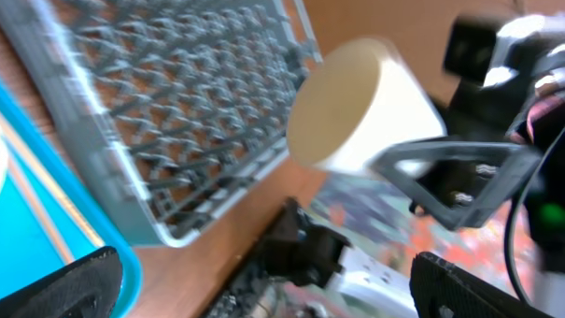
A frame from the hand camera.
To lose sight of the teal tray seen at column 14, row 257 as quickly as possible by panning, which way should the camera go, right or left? Right.
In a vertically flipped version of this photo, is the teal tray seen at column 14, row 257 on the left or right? Left.
